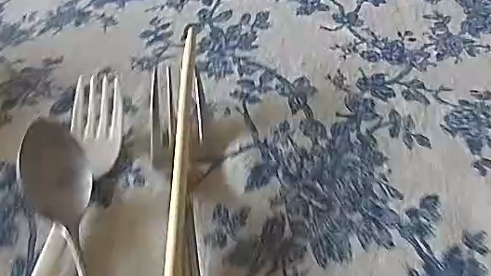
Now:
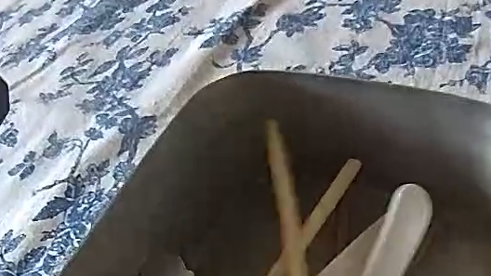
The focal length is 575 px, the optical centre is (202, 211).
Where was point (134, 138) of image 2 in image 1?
out of view
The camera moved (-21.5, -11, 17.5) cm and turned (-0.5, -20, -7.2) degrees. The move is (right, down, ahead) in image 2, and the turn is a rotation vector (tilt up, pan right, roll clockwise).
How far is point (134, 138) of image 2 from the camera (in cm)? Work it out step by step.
Same point in image 1: out of view, so can't triangulate
Depth ≈ 28.3 cm
